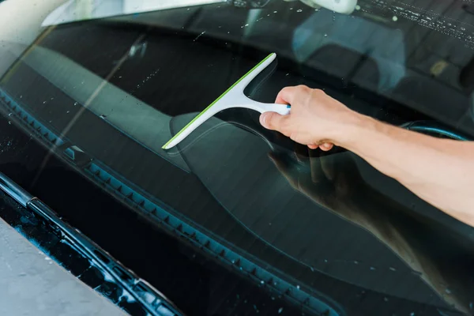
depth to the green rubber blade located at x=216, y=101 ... 1.119 metres
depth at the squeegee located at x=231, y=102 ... 1.118 metres
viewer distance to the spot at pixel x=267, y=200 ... 1.002 metres
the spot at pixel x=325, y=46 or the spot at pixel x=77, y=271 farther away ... the spot at pixel x=325, y=46
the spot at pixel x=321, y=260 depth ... 0.949 metres
